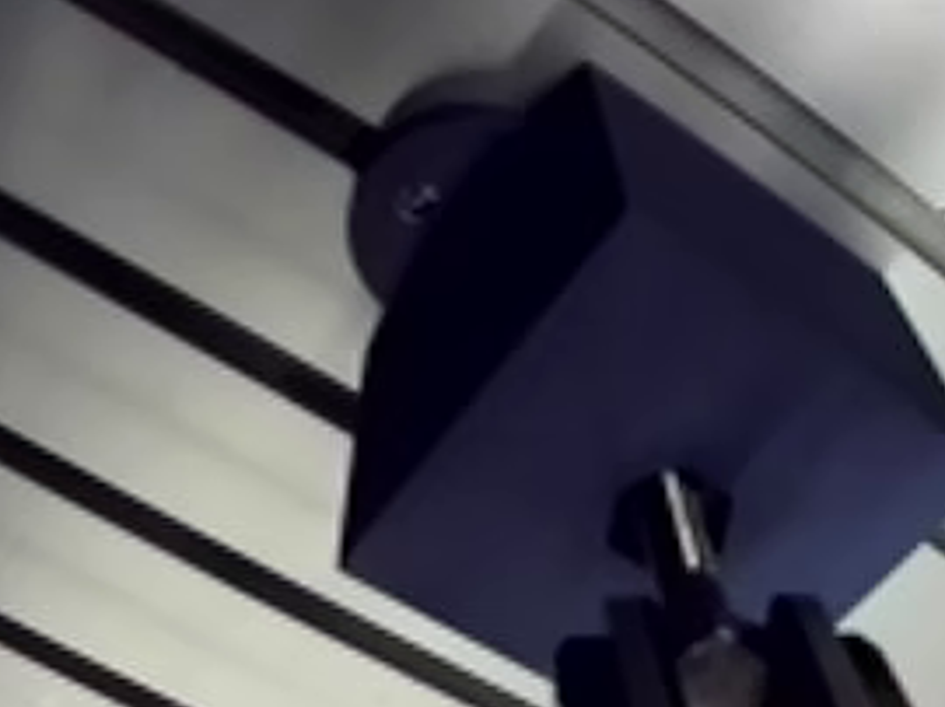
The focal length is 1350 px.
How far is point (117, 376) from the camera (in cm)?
27.0
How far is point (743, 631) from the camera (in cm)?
18.5
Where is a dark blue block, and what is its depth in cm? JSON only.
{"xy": [635, 327], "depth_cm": 18.5}
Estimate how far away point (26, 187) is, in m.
0.244
